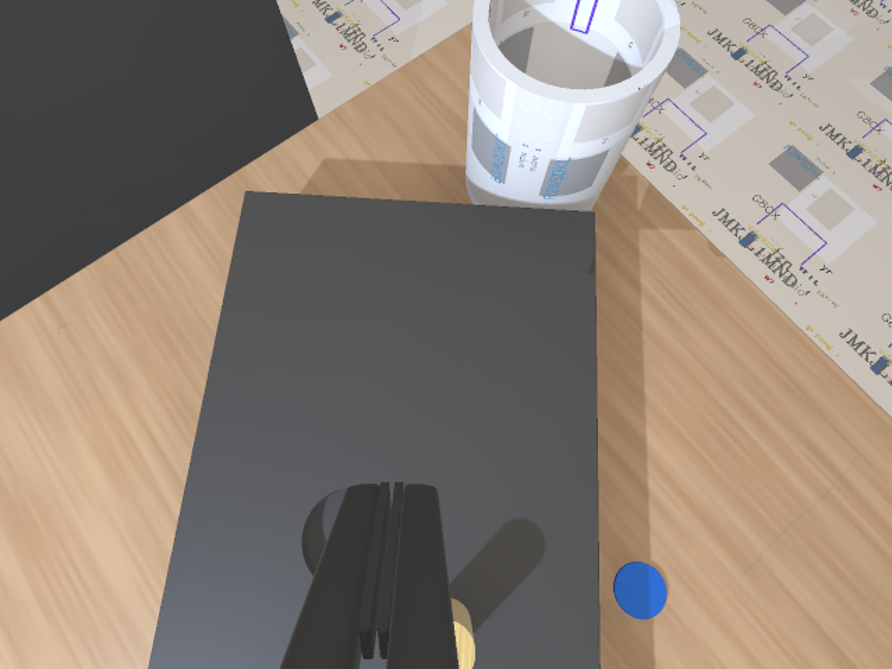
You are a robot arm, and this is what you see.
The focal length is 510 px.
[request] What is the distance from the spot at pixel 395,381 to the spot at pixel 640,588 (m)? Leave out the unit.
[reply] 0.12
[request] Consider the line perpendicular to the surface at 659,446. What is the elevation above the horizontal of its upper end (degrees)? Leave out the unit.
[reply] 90
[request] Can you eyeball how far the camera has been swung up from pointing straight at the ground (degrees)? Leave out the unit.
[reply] 16
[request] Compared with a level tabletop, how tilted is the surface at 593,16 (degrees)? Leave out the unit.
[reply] 90
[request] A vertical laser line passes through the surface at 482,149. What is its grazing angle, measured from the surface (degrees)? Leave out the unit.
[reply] 0
